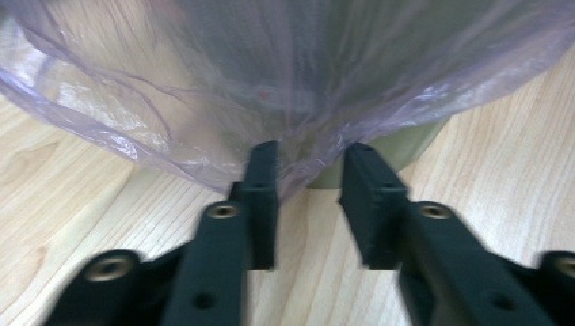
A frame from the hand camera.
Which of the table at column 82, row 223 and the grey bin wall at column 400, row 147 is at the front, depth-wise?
The grey bin wall.
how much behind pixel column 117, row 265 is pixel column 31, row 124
0.150m.
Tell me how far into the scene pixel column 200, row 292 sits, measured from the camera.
0.051m.
